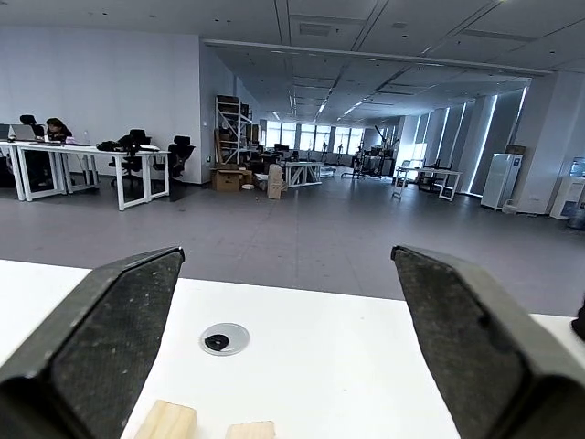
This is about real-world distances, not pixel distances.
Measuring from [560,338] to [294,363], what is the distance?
0.381 m

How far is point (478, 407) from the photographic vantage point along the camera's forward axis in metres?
0.057

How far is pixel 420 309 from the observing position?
0.264 ft

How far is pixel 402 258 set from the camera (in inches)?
3.55

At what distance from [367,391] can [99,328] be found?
11.26 inches

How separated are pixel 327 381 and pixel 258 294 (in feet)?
0.585

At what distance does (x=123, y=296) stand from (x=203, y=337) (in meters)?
0.295

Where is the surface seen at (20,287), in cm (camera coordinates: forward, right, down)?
(39.5, -38.5, 7.2)

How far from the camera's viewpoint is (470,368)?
60 mm

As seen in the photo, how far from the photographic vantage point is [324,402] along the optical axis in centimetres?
26.4

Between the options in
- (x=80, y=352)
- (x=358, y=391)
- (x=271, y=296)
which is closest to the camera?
(x=80, y=352)

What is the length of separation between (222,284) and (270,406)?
0.229 m

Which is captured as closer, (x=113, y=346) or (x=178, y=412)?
(x=113, y=346)

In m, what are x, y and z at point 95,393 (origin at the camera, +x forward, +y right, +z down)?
(0.055, -0.038, 0.031)

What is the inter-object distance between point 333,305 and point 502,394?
0.381 m

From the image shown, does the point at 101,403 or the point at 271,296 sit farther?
the point at 271,296

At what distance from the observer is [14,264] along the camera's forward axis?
45.6 cm

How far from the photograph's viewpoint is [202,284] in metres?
0.446

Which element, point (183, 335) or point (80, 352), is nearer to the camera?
point (80, 352)

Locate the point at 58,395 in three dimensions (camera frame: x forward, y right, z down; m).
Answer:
(0.047, -0.039, 0.027)

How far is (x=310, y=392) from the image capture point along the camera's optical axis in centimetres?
27.3

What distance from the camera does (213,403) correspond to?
0.832 ft

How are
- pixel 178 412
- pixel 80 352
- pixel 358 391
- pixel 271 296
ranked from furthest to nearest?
pixel 271 296, pixel 358 391, pixel 178 412, pixel 80 352
